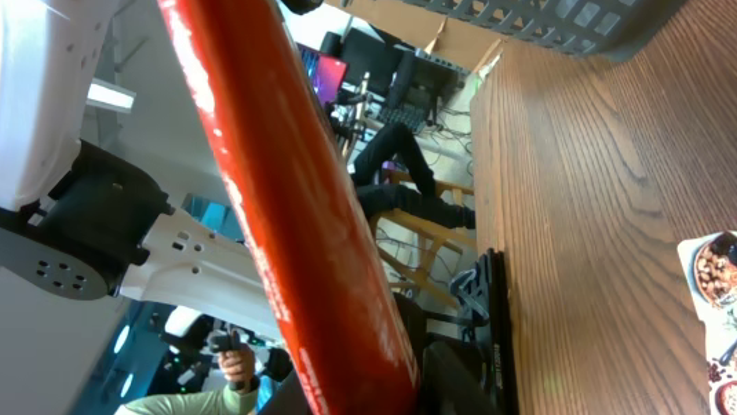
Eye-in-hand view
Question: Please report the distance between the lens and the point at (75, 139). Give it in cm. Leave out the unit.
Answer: 30.7

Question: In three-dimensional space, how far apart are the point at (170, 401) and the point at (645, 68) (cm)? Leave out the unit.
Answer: 126.9

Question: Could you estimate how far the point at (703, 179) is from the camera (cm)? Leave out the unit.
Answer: 30.4

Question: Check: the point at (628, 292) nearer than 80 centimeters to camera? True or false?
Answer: true

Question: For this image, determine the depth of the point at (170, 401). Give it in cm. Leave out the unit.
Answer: 118.4

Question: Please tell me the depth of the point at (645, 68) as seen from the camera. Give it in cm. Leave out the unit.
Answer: 40.0

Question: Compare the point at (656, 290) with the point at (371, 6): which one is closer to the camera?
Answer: point at (656, 290)

